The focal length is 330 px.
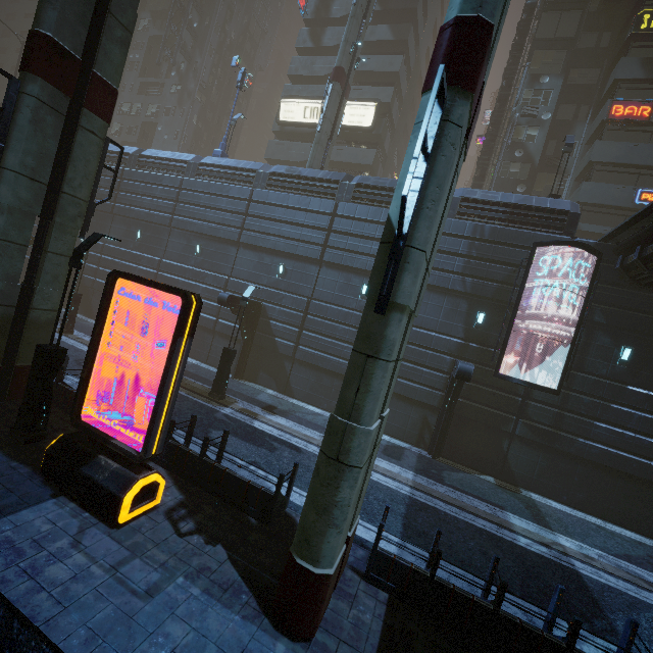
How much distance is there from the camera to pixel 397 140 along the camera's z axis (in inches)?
1441

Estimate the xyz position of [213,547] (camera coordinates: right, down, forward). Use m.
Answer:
(-2.31, 4.53, 6.70)

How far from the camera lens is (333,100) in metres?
22.8

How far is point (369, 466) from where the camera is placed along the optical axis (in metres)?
6.36

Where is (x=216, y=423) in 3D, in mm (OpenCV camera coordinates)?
(-4278, 3800, 12734)

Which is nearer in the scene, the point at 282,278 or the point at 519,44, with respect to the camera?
the point at 282,278

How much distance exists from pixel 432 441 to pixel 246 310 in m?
12.2

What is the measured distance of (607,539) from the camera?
12.5 m

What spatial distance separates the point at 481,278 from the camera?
16.4 meters

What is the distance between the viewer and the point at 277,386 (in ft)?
65.2

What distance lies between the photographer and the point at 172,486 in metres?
8.26

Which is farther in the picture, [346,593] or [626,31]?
[626,31]

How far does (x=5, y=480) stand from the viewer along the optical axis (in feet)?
22.6

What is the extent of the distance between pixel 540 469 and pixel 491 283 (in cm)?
904

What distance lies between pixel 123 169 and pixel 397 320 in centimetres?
2880

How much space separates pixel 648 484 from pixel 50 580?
20.2 m

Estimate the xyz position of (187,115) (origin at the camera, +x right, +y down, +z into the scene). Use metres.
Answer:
(-18.10, -27.39, 42.44)

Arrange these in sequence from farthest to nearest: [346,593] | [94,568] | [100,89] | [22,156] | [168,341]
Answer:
[168,341] → [100,89] → [22,156] → [346,593] → [94,568]

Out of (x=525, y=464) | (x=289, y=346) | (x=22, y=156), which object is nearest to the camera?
(x=22, y=156)

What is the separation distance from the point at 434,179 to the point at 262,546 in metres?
7.98

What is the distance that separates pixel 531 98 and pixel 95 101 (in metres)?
31.0

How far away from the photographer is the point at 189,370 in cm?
1892

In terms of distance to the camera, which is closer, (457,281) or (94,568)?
(94,568)
